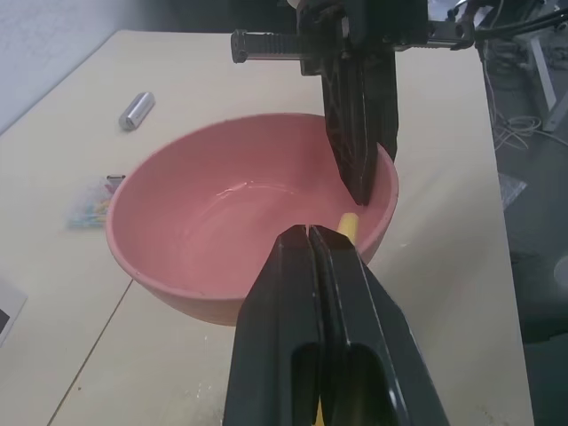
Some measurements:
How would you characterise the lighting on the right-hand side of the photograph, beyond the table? The area beyond the table on the right is considerably darker than the tabletop.
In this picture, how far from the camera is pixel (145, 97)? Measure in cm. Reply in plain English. The depth of pixel (145, 97) is 57.1 cm.
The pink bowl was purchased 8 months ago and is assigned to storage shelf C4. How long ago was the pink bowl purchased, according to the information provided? 8 months ago
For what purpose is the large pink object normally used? Holding or serving food
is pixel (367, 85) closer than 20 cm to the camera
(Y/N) Y
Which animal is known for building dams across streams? The beaver
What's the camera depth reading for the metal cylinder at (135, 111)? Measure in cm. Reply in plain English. Measured from the camera, the metal cylinder at (135, 111) is 54.4 cm away.
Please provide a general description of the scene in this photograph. A pink bowl is in view above a pale tabletop, with dark gripper parts at its near side and at its upper right edge. A small silver cylinder and a clear plastic packet lie on the table beyond it. Cables and a metal frame are visible in the darker area on the right.
